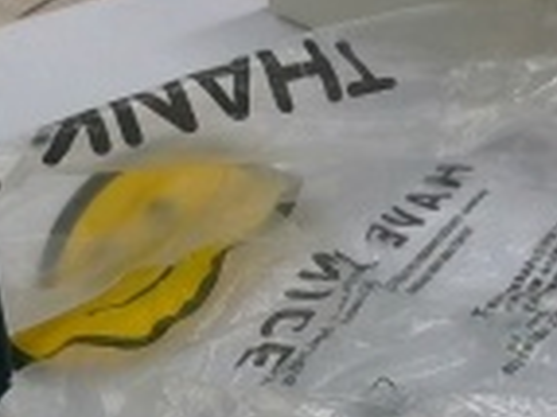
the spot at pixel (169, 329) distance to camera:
25.4 cm
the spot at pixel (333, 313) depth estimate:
23.8 cm
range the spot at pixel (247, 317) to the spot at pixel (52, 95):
21.8 cm
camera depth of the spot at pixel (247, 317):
24.7 cm
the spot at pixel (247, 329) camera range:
24.3 cm
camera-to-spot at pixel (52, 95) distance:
42.1 cm
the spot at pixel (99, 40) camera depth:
47.4 cm
